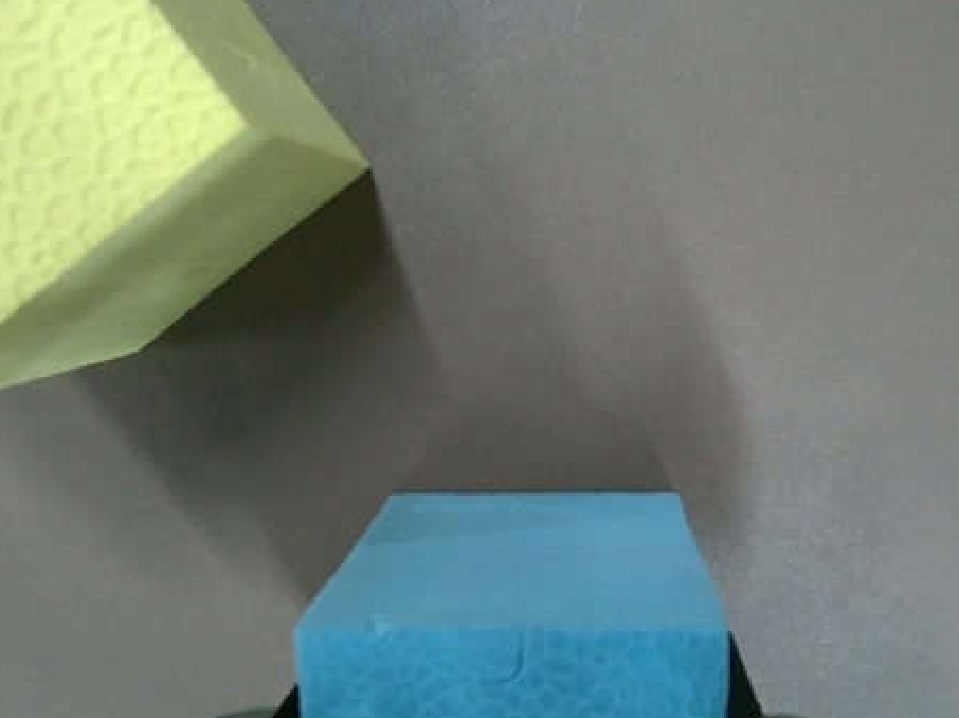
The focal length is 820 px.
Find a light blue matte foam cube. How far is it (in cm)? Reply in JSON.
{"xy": [515, 653], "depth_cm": 10.9}
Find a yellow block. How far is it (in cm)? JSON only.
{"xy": [115, 138], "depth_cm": 9.7}
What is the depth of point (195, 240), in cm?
12.4
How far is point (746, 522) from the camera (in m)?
0.173
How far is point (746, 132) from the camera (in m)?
0.159
